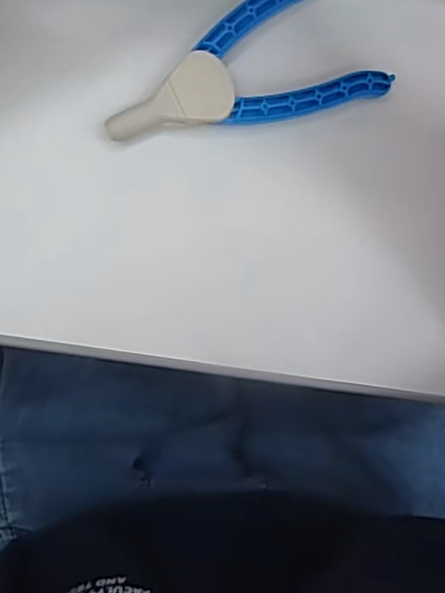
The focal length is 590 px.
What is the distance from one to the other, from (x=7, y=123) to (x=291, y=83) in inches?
5.34

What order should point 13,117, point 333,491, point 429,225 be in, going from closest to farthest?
point 13,117 < point 429,225 < point 333,491

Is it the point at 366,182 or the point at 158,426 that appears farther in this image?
the point at 158,426

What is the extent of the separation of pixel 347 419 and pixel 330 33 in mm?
268

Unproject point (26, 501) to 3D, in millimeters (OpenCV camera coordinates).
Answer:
(-135, 141, 419)

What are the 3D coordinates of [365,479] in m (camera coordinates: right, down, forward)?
(0.098, 0.124, 0.411)

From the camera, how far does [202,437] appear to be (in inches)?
17.01

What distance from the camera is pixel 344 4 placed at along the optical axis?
0.276 m

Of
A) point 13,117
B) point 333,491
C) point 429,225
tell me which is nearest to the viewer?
point 13,117

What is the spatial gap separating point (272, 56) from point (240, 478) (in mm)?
278

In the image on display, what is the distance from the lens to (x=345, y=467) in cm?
41.6

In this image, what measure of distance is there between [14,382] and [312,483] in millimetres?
221

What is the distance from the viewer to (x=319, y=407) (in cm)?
43.4

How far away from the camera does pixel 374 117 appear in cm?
28.5

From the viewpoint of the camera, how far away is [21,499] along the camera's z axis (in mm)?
419

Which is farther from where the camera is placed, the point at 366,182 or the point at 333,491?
the point at 333,491

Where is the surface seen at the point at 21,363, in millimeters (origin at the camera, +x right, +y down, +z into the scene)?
(-143, 47, 426)

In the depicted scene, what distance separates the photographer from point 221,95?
25.9cm

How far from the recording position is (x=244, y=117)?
10.40 inches

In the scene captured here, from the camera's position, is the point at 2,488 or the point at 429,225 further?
the point at 2,488

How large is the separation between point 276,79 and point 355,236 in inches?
3.46

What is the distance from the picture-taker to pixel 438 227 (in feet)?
0.958
